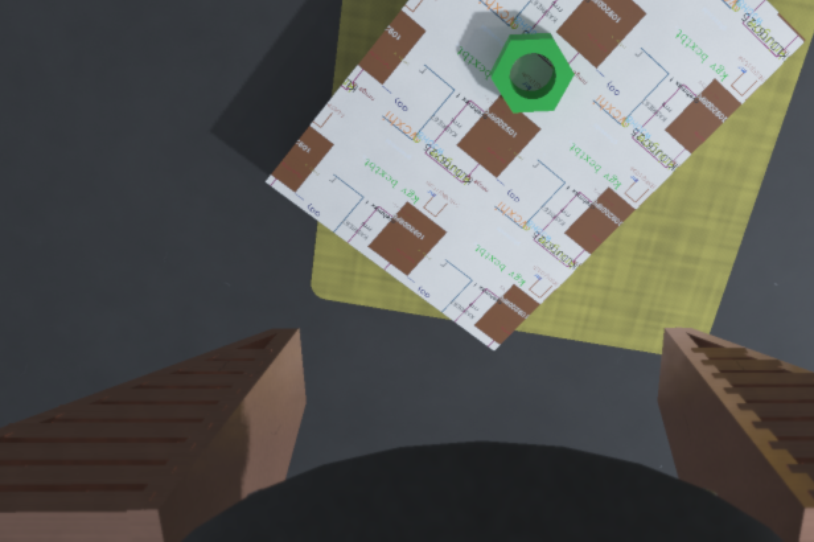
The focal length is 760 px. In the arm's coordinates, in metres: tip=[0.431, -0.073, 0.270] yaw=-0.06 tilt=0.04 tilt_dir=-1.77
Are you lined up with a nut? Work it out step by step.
Nut: at (539, 95)
Where the gripper would land: (484, 63)
Gap right in the picture ≈ 0.026 m
Gap up in the picture ≈ -0.011 m
Picture right, in the arm's axes = (cos(yaw), sin(yaw)) = (cos(-0.06), sin(-0.06)) = (0.998, -0.060)
Picture up, in the arm's axes = (-sin(yaw), cos(yaw)) = (0.060, 0.998)
Move = gap right × picture right + gap up × picture up = 0.026 × (0.998, -0.060) + (-0.011) × (0.060, 0.998) = (0.025, -0.013) m
Target = tip + move = (0.431, -0.073) + (0.025, -0.013) = (0.456, -0.086) m
Distance to move = √(0.025² + (-0.013)²) = 0.028 m
Lined up (within 0.02 m)? 0.028 ≥ 0.02, so no
